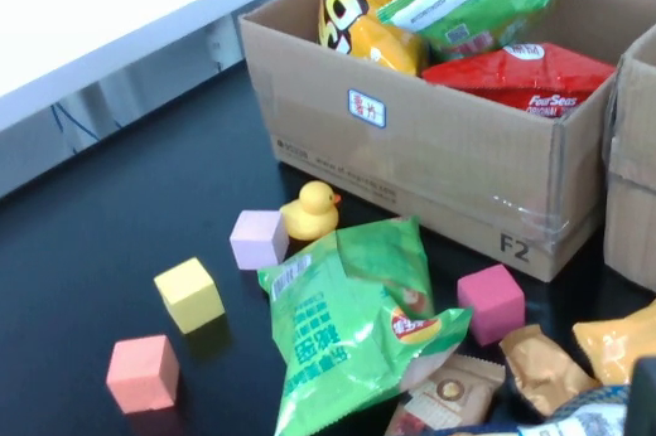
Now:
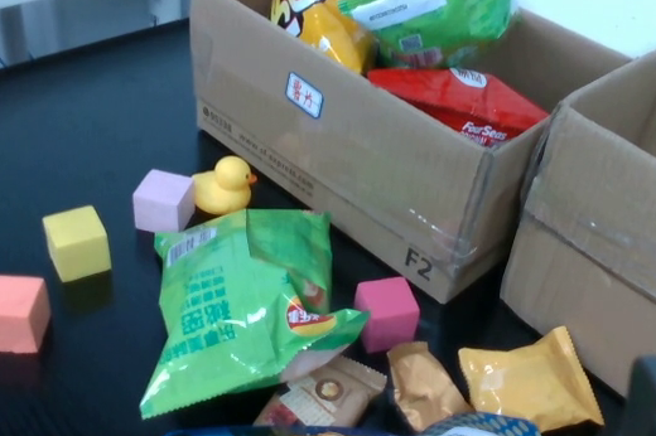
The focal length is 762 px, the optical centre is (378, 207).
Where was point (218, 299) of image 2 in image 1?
[325, 324]
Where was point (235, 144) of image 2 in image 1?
[313, 168]
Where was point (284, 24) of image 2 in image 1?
[333, 44]
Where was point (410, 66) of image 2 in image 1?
[463, 55]
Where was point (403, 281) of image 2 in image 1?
[501, 268]
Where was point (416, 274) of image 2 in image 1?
[514, 257]
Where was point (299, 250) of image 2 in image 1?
[393, 259]
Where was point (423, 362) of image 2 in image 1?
[538, 345]
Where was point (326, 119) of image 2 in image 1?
[392, 126]
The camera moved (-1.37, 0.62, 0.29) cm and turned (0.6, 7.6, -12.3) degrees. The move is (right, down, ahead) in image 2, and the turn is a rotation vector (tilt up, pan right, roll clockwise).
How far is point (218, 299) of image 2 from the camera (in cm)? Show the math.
Same point in image 1: (325, 324)
Lens distortion: small
With the camera's turn undone = (325, 324) rotated by (-0.6, -7.6, 12.3) degrees = (197, 309)
Disparity in x = 197 - 218 = -21 px
Pixels from centre = 197 - 378 = -181 px
Depth = (focal length · move right - pixels from centre · move ahead) / disparity = (762 · (-1.37) - (-181) · 0.29) / (-21) = (-1043.94 - (-52.49)) / (-21) = -991.45 / (-21) = 47.2 cm
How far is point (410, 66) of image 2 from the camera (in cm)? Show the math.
Same point in image 1: (463, 55)
Lens distortion: small
With the camera's turn undone = (463, 55) rotated by (-0.6, -7.6, 12.3) degrees = (391, 75)
Disparity in x = 391 - 410 = -19 px
Pixels from centre = 391 - 378 = 13 px
Depth = (focal length · move right - pixels from centre · move ahead) / disparity = (762 · (-1.37) - 13 · 0.29) / (-19) = (-1043.94 - 3.77) / (-19) = -1047.71 / (-19) = 55.1 cm
